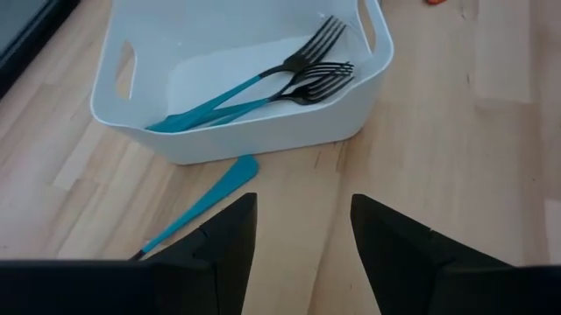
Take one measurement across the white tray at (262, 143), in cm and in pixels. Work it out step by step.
Physical span ≈ 18.7 cm
Edges: (94, 82), (380, 82)
Span in pixels = 380 - 94 = 286 px
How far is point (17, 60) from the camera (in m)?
0.33
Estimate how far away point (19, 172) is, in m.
0.27
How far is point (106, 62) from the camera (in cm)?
20.2
